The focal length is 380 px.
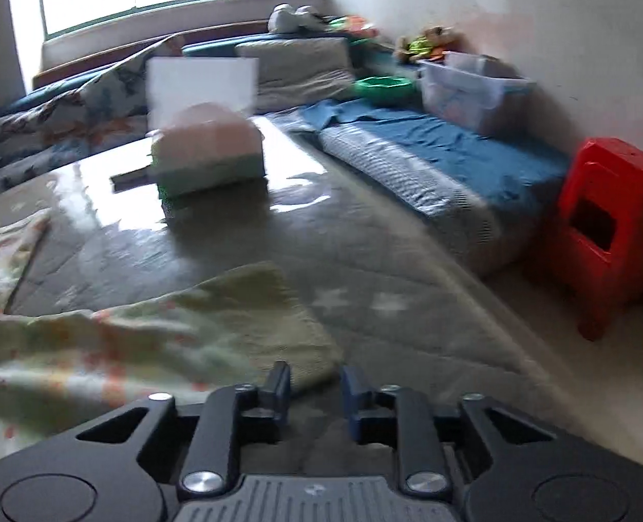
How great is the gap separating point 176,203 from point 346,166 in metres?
1.092

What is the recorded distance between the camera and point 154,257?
11.37 inches

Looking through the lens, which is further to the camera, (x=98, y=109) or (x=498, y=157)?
(x=98, y=109)

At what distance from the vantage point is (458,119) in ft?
4.712

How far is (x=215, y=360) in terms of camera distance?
205mm

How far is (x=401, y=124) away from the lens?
1445mm

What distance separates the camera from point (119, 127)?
154.5 centimetres

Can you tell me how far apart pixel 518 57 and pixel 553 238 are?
849 millimetres

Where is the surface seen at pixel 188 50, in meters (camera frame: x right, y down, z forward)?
(-0.689, -1.114, 1.693)

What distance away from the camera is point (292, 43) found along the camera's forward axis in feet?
5.878

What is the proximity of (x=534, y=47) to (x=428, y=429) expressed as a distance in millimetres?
1700

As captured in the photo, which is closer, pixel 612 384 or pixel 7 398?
pixel 7 398

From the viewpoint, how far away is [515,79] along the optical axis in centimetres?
124.2

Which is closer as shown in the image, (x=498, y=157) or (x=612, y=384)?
(x=612, y=384)

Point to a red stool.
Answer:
[613,226]

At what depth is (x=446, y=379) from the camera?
190 mm

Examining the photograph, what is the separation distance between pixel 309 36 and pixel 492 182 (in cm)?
148.5

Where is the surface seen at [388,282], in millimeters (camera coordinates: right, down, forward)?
(45, 14, 255)
